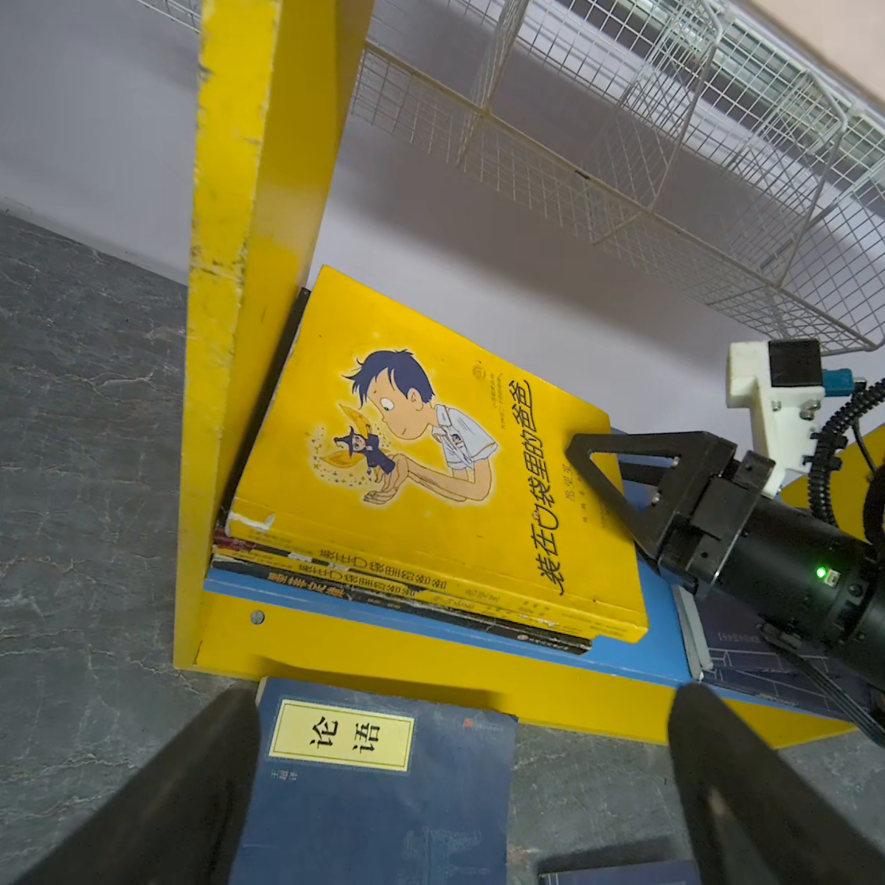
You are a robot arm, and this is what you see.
### Are the jaws nearer the cover at (383,776) or the cartoon boy?
The cartoon boy

### Are the jaws nearer the pale-yellow label or the yellow cartoon-boy book?
The yellow cartoon-boy book

